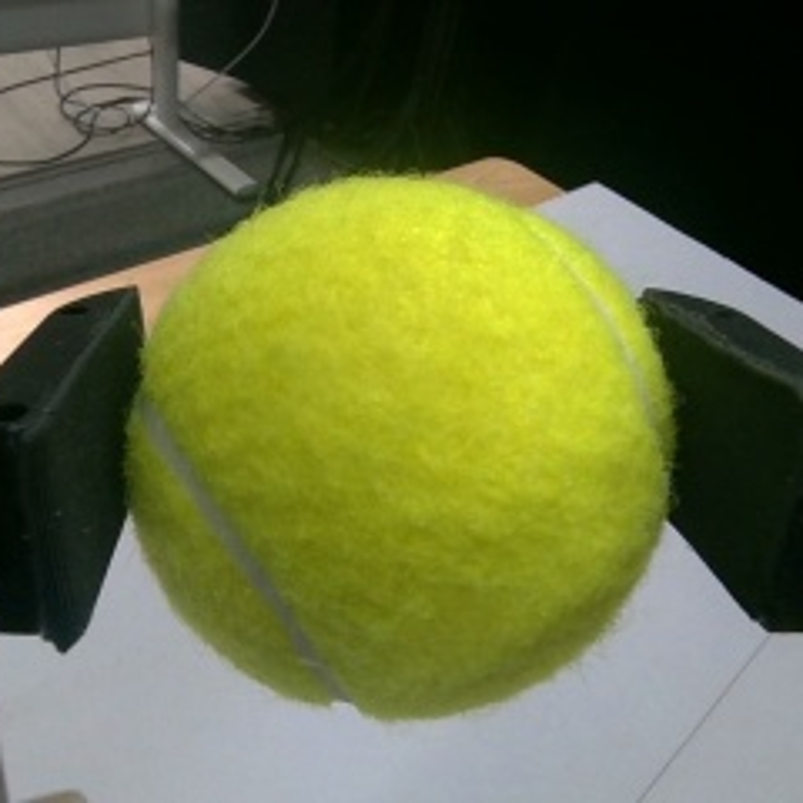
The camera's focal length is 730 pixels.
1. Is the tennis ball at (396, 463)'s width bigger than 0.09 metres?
no
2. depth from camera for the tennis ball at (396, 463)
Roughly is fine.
The camera is 8 centimetres from the tennis ball at (396, 463).
